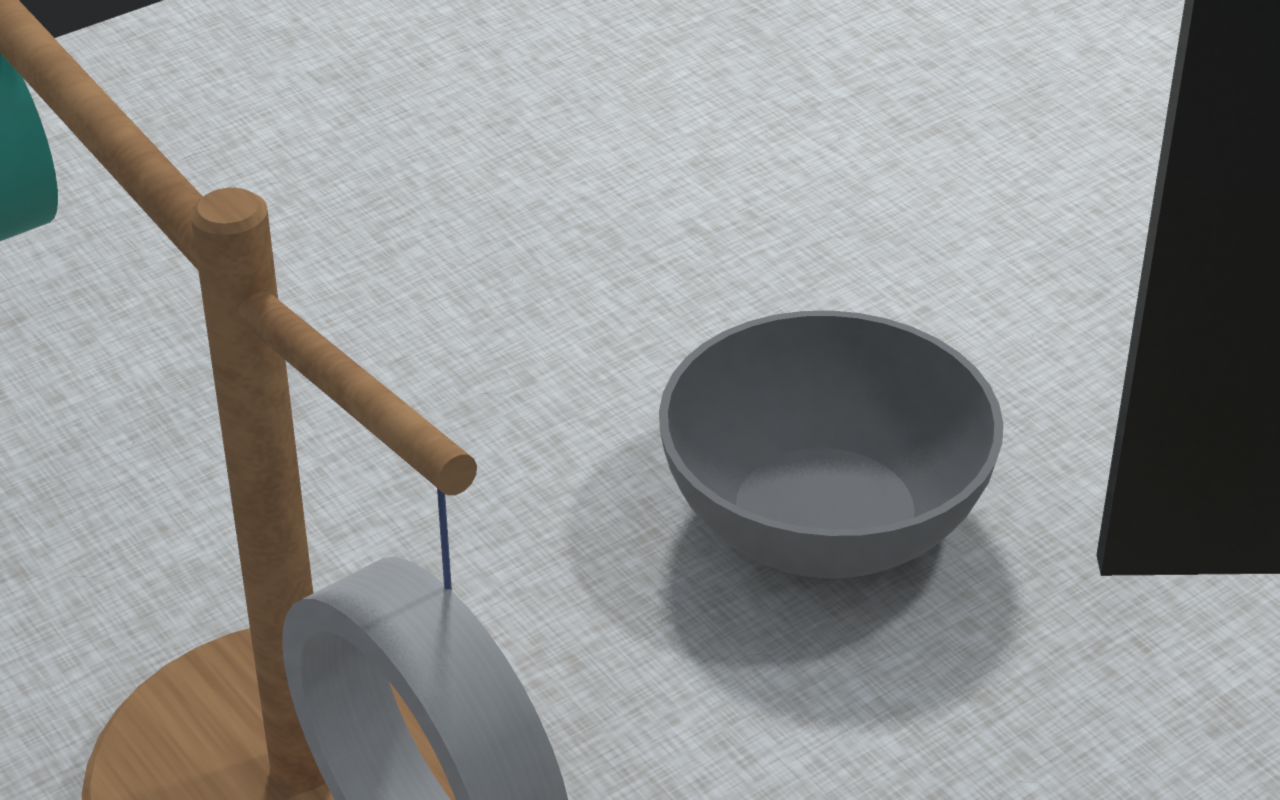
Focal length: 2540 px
Depth reading at the bowl at pixel x=830, y=440?
892 mm

Of pixel x=395, y=611 and pixel x=502, y=482, which sits deeper in the scene?
Pixel x=502, y=482

Depth of pixel x=417, y=732 from the viewer?
778 mm

Distance of the bowl at pixel x=830, y=440 relative to pixel x=417, y=732?
197 mm

